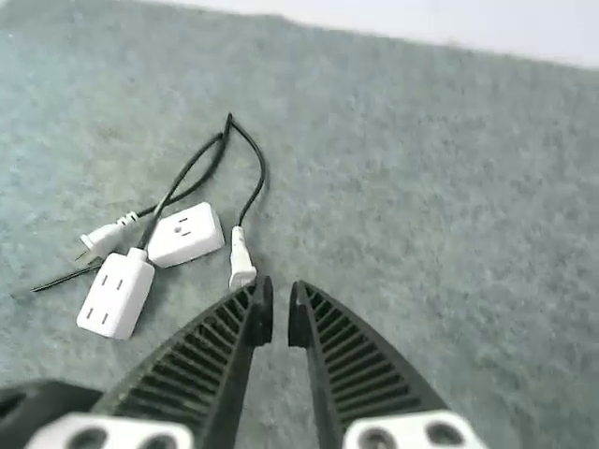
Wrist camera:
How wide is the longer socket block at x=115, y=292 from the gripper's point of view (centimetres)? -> About 3.3 centimetres
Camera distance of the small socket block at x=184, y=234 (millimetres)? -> About 286 millimetres
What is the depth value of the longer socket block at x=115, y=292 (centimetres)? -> About 26.2 centimetres
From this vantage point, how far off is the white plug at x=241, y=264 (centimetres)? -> About 26.9 centimetres
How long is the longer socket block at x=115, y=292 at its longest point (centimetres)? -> About 5.8 centimetres
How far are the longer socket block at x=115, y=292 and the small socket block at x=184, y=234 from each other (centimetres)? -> About 5.5 centimetres
